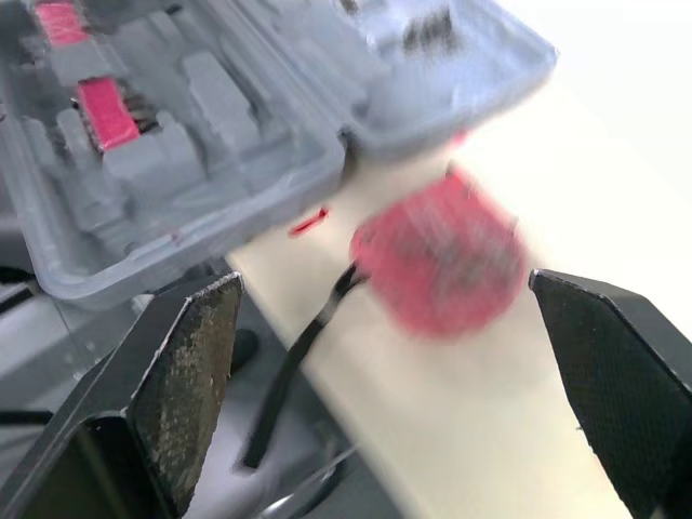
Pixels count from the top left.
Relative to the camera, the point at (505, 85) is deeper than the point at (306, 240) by 0.029 meters.
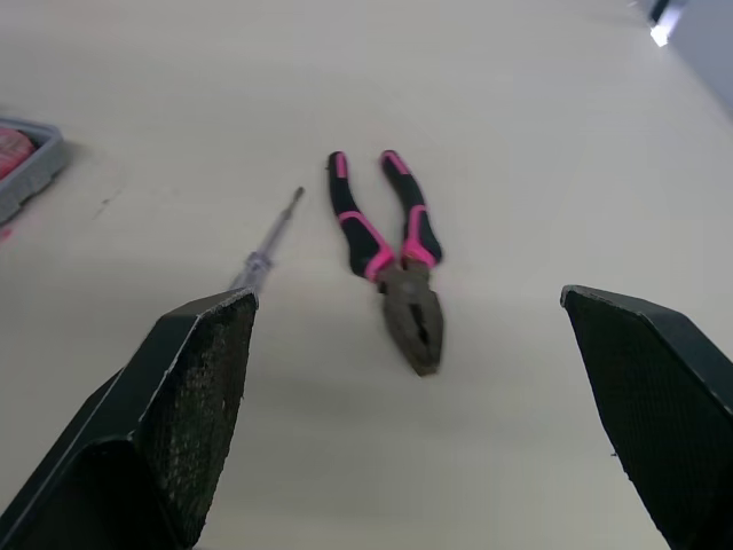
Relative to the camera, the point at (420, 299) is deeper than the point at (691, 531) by 0.154 meters.
